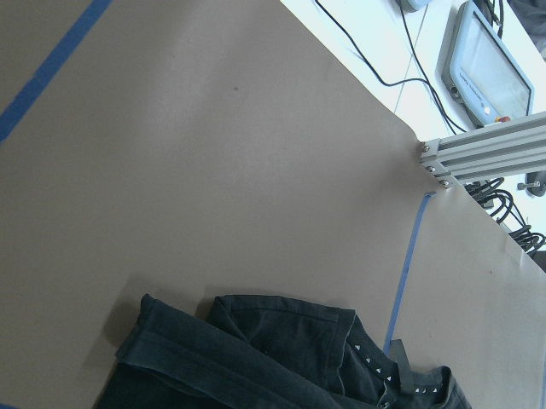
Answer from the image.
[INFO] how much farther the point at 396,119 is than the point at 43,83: 22.1 cm.
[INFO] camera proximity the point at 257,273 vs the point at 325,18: The point at 257,273.
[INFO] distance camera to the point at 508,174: 45.4 cm.
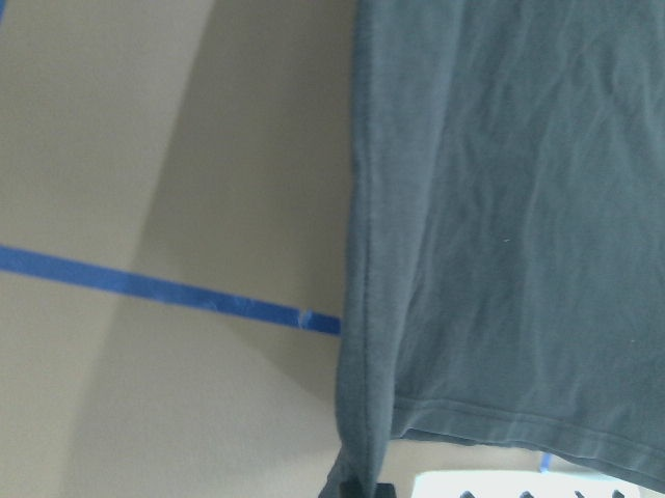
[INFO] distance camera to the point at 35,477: 20.8 cm.
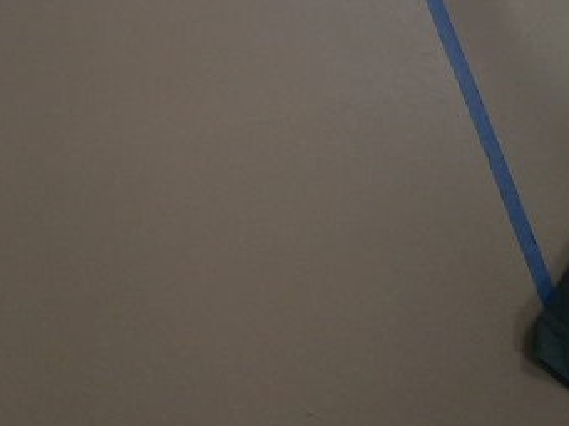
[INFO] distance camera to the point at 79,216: 39.9 cm.
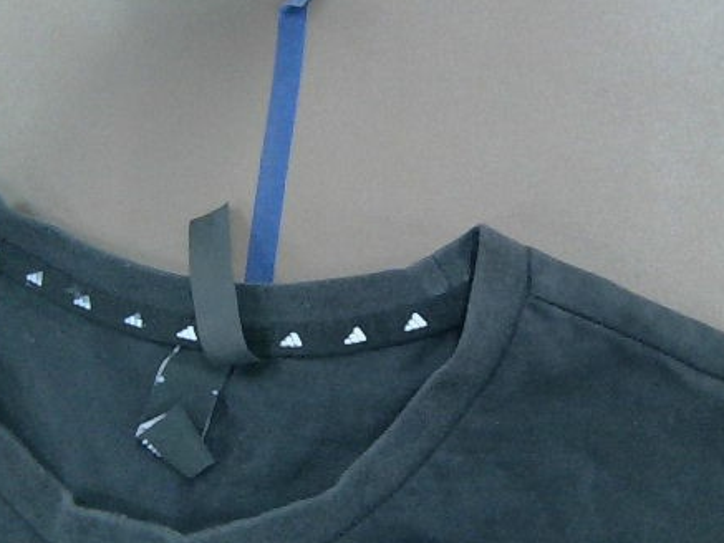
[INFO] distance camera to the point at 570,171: 23.8 cm.
